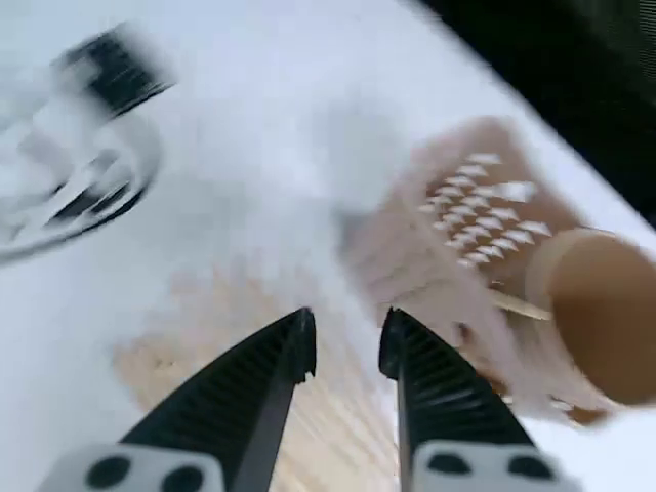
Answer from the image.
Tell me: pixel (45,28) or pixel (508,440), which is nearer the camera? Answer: pixel (508,440)
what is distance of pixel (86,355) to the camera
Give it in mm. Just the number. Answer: 311
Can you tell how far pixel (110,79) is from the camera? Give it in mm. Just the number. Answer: 371
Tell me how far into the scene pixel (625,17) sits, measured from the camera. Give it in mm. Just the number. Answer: 580
